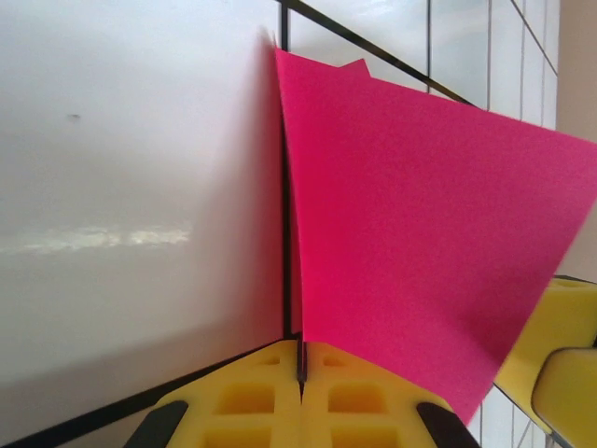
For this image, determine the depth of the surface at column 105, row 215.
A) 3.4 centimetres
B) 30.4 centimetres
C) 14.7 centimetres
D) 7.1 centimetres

D) 7.1 centimetres

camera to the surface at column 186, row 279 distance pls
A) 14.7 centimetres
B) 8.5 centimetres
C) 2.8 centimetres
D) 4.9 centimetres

B) 8.5 centimetres

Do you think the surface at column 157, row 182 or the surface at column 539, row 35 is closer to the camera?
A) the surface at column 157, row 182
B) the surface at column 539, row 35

A) the surface at column 157, row 182

